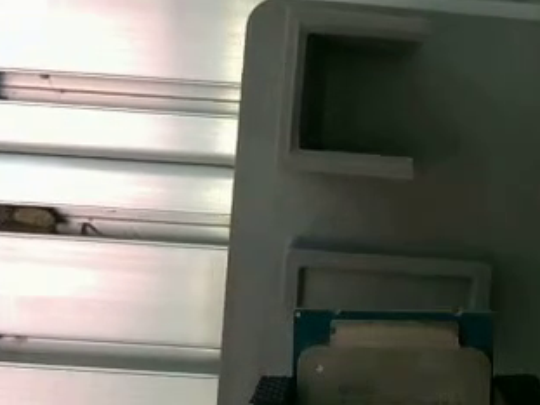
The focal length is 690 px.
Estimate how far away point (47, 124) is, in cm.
20.6
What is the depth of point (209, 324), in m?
0.208
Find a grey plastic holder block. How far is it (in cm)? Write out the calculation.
Pixel: (323, 277)
Endpoints: (287, 278), (488, 278)
Apparent size = 488 − 287 = 201 px
Actual size ≈ 5.6 cm
Depth = focal length × actual size ÷ apparent size = 690 × 5.6 ÷ 201 = 19.2 cm
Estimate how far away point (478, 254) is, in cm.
20.4
